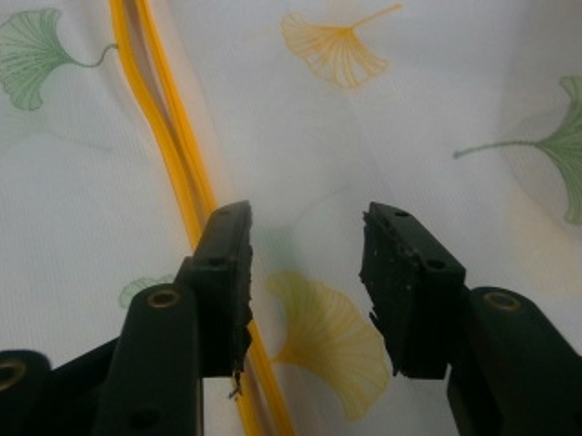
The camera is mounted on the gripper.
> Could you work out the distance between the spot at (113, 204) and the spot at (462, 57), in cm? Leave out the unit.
16.7
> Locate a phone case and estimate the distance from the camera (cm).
No phone case visible
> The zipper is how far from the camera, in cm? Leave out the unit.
16.4
